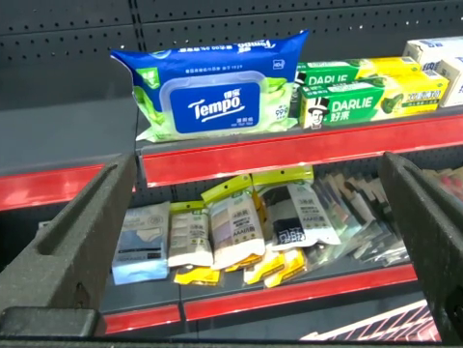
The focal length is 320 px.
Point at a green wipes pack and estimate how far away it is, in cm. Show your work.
Pixel: (214, 90)
Edges: (135, 96), (293, 81)
Span in pixels = √((293 − 135)² + (96 − 81)²) = 159 px
Actual span ≈ 14.2 cm
Distance = focal length × actual span ÷ span in pixels = 320 × 14.2 ÷ 159 = 28.6 cm
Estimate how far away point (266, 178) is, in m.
0.742
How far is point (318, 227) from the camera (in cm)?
61.8
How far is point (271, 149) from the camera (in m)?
0.311
